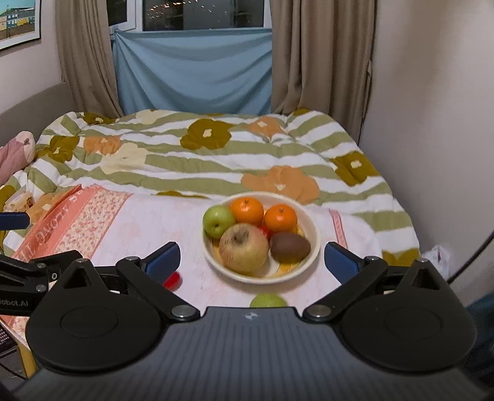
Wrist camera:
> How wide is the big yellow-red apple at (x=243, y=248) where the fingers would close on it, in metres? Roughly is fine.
My estimate is 0.07 m.
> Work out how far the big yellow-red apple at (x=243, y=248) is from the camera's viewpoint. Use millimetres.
Around 306 mm.
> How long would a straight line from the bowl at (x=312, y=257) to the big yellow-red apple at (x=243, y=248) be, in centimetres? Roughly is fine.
They're about 11 cm apart.
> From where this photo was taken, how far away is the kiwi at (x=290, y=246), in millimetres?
About 343 mm from the camera.
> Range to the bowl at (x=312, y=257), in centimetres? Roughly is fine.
Its depth is about 33 cm.
